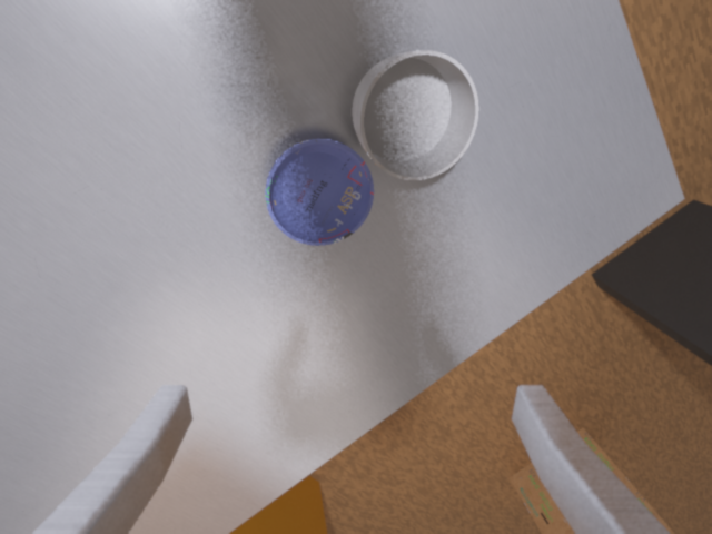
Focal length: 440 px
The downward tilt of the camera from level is 61 deg.
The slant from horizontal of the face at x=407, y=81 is 0 deg.
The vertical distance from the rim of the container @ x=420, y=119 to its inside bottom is 4.0 cm.
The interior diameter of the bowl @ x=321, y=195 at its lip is 8.3 cm.
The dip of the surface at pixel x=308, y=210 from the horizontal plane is 0 deg.
